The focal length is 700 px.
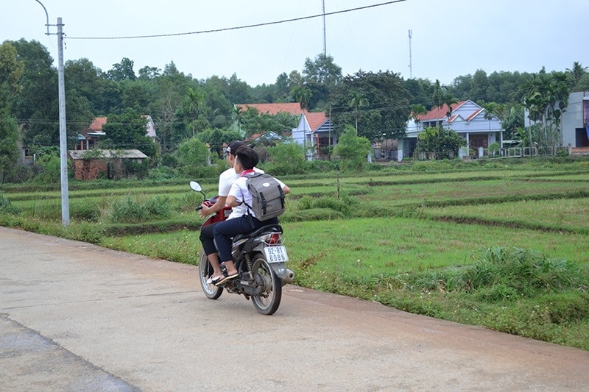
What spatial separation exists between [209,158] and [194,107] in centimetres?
1030

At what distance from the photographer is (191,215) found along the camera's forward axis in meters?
23.5

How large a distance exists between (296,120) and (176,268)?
6435cm

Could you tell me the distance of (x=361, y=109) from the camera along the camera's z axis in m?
71.4

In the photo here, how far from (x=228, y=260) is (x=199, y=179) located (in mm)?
42917

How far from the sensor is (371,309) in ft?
26.2

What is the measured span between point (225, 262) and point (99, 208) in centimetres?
1719

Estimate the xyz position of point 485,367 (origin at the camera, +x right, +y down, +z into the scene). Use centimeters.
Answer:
(144, 129, 525)

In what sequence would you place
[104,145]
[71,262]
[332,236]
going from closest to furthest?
[71,262] < [332,236] < [104,145]

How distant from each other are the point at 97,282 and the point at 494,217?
13.3 metres

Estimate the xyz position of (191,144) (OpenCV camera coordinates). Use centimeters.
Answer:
(-810, -406, 5509)

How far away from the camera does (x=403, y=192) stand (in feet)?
111

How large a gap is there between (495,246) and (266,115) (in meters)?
55.1

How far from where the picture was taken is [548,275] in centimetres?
910

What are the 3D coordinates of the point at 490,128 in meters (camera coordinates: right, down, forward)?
(21.07, -7.28, 75.06)

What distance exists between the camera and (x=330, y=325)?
681 cm

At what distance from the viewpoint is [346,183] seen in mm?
41531

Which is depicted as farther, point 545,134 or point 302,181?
point 545,134

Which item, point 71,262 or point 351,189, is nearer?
point 71,262

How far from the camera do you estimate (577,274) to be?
9.36 m

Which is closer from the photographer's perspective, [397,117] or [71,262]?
[71,262]

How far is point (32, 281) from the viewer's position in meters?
10.1

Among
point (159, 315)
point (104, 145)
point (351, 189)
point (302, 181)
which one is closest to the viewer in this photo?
point (159, 315)
